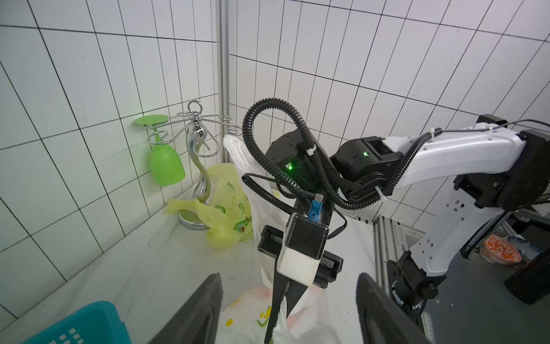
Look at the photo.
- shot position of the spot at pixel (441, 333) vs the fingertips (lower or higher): lower
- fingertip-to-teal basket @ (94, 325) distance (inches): 17.0
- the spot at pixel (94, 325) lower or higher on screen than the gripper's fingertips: lower
